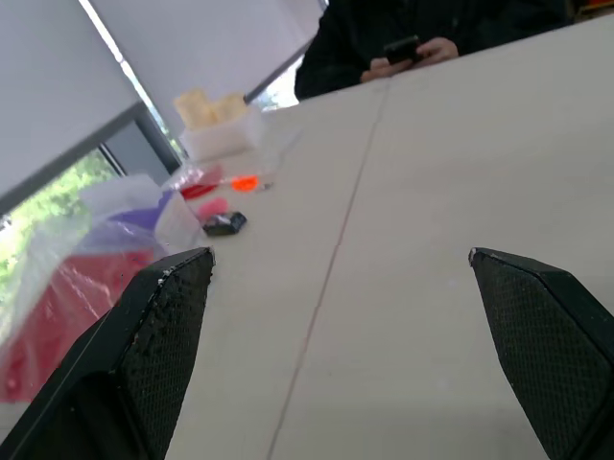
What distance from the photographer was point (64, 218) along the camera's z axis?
35.6 centimetres

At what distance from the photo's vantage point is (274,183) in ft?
1.599

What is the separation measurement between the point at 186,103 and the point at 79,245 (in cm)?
35.4

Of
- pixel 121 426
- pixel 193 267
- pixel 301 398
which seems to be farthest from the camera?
pixel 301 398

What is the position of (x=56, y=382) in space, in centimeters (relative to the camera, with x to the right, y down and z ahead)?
(-3.7, 2.2, 5.5)

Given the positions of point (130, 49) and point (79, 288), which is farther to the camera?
point (130, 49)

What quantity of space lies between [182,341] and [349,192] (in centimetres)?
34.1

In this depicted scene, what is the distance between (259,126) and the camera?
63.7 cm

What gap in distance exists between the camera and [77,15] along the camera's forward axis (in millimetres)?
794

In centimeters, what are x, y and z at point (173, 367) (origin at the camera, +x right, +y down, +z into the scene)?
(-2.6, 2.6, 7.2)

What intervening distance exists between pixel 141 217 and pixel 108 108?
1.772 ft

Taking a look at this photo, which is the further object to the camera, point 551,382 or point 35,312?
point 35,312

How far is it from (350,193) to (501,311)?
1.050ft

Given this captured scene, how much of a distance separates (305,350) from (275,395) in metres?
0.036

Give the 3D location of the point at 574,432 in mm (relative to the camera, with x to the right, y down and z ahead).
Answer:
(45, 34, 63)

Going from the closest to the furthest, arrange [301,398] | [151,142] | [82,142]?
[301,398] → [82,142] → [151,142]

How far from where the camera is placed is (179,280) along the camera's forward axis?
0.256ft

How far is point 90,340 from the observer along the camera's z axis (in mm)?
61

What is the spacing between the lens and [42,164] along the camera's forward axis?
2.092 feet

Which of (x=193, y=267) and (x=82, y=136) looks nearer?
(x=193, y=267)

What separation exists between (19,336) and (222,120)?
0.425 meters

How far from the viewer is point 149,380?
2.50 inches

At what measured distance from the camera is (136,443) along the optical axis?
0.061m
